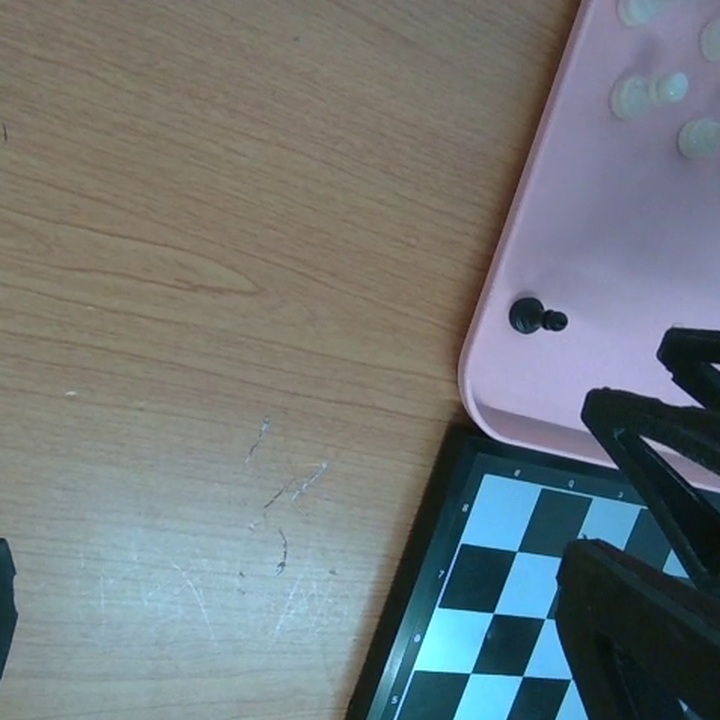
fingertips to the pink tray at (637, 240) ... 15.8cm to the right; 1.2cm up; 19.1cm forward
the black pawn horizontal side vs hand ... right
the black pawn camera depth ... 24.6cm
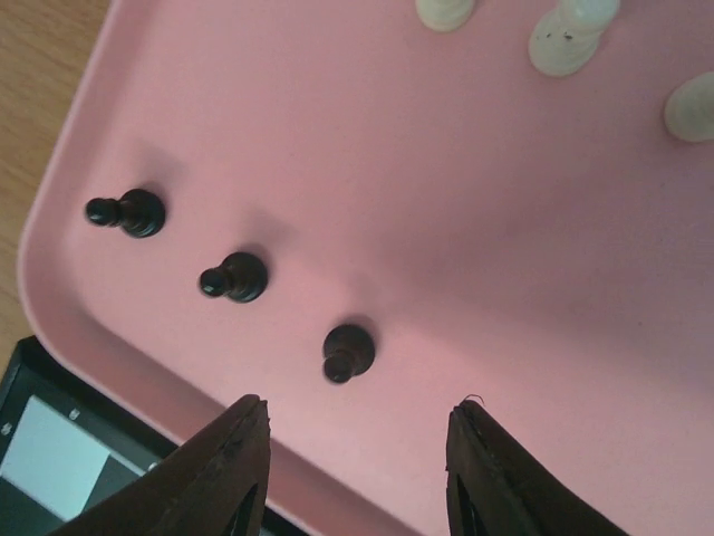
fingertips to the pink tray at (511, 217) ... 4.1cm to the right; 3.2cm up; 4.4cm forward
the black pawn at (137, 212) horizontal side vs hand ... left
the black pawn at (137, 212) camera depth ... 13.2cm
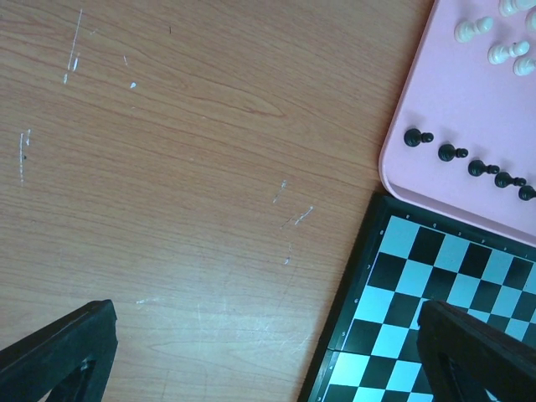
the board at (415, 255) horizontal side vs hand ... right
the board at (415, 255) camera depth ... 29.1cm
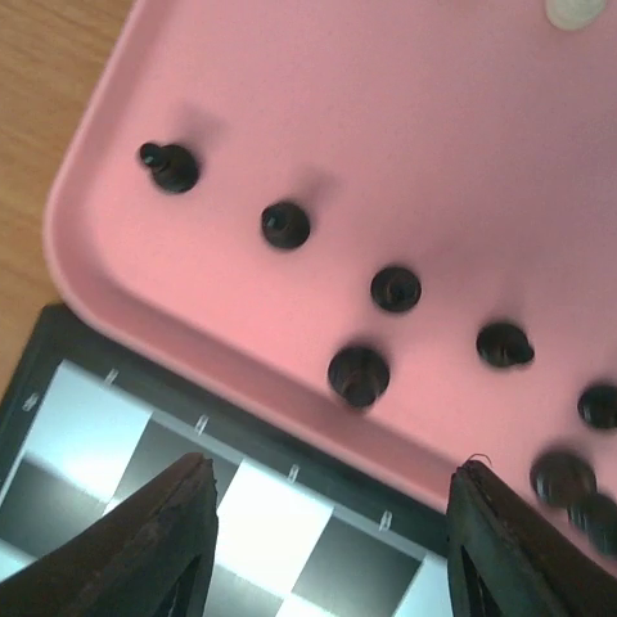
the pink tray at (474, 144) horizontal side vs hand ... right
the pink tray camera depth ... 15.5cm
